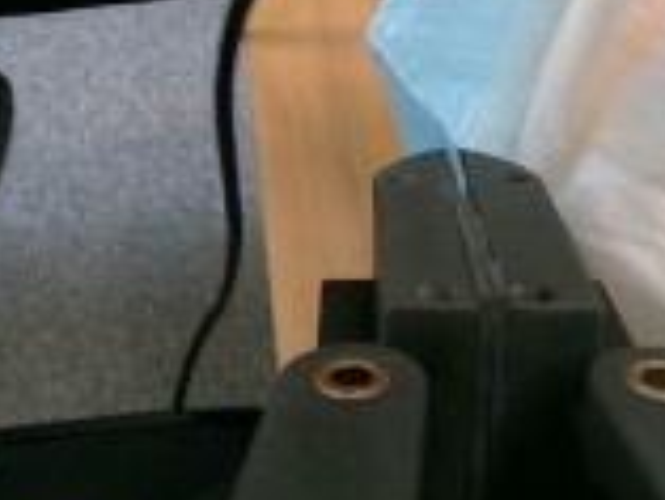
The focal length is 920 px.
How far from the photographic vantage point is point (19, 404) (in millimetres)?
1131

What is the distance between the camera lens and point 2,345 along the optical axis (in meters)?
1.188

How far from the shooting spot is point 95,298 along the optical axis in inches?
48.11

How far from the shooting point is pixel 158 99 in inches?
58.00

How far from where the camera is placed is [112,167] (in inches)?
54.29

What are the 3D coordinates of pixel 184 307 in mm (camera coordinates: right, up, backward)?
(-187, -71, -1197)

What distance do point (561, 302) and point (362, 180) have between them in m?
0.279

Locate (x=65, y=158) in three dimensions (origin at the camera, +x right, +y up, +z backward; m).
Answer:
(-0.401, 0.140, -1.403)

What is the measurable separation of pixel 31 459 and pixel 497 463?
13.25 inches

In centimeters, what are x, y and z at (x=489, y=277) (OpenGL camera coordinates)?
(1.4, -0.2, -8.4)

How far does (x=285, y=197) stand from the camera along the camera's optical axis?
355 millimetres

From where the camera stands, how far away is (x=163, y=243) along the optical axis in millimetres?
1273

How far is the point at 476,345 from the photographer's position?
3.11 inches

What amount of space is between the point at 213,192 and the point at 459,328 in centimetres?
126.2

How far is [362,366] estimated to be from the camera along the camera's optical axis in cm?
7.3
